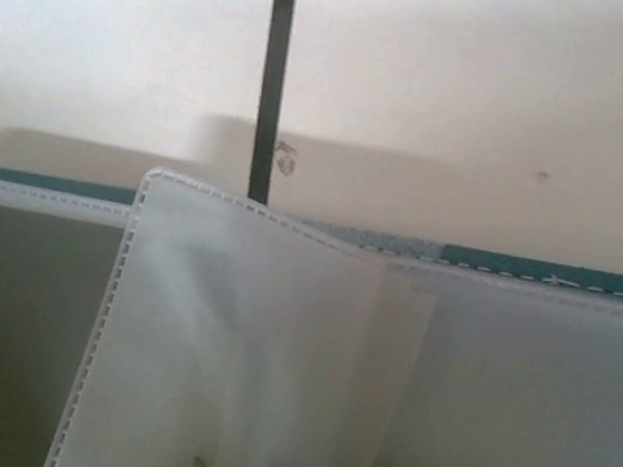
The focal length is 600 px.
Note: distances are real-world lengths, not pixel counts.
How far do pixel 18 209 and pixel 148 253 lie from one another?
0.033 meters

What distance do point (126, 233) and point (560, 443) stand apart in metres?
0.079

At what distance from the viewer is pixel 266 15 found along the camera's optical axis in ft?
0.341

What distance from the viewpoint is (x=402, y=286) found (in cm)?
9.5

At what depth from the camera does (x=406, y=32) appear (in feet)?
0.318

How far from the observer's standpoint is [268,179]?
103mm

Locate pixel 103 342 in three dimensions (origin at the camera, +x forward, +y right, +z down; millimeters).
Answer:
(108, -38, 20)

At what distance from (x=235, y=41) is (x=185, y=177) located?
0.98 inches

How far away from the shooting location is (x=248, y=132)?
0.104 metres

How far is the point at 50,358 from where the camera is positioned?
115 millimetres

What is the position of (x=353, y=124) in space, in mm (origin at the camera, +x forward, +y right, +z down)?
(99, 7, -17)

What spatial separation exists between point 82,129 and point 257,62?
37mm

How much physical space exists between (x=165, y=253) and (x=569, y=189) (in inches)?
2.59

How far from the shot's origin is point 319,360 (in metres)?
0.095

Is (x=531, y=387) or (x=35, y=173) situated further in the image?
(x=35, y=173)

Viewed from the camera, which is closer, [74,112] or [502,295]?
[502,295]

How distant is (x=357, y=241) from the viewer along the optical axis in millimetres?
98

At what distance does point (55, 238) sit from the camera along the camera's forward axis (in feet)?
0.377

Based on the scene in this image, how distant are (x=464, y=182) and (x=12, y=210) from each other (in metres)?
0.087

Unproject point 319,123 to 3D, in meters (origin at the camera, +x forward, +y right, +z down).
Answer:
(0.101, 0.001, -0.018)

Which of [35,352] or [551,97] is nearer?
[551,97]
